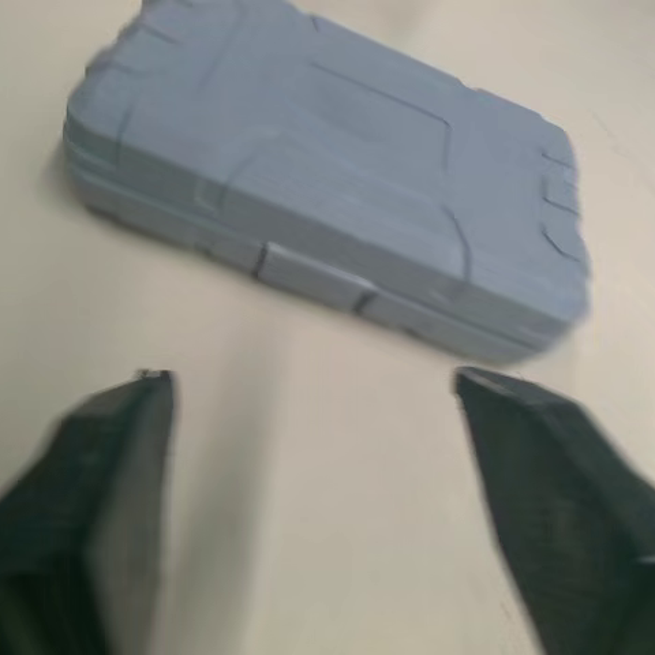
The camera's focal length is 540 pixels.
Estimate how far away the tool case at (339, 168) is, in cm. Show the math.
Physical span ≈ 20.1 cm
Opposite edges: (90, 64), (587, 272)
Span in pixels = √((587 − 90)² + (272 − 64)²) = 539 px
Depth = focal length × physical span / span in pixels = 540 × 20.1 / 539 = 20.1 cm
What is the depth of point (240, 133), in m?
0.192
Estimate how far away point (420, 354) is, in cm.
22.4
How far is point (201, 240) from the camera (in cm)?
20.0
